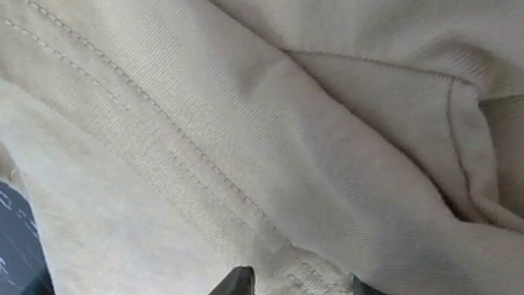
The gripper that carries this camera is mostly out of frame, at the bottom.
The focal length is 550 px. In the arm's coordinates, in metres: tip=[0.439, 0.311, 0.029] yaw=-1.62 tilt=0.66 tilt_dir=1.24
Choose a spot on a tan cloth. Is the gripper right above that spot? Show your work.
Tan cloth: pixel (458, 86)
Where the gripper would land: (302, 282)
Offset right in the picture ≈ 0.030 m
Offset up in the picture ≈ 0.064 m
Picture right, in the arm's axes = (cos(yaw), sin(yaw)) = (cos(-1.62), sin(-1.62)) = (-0.049, -0.999)
Picture up, in the arm's axes = (-sin(yaw), cos(yaw)) = (0.999, -0.049)
Move = offset right × picture right + offset up × picture up = 0.030 × (-0.049, -0.999) + 0.064 × (0.999, -0.049) = (0.062, -0.033) m
Target = tip + move = (0.439, 0.311) + (0.062, -0.033) = (0.501, 0.278) m
Length of the move = √(0.062² + (-0.033)²) = 0.070 m
Lined up (within 0.02 m)? 0.070 ≥ 0.02, so no
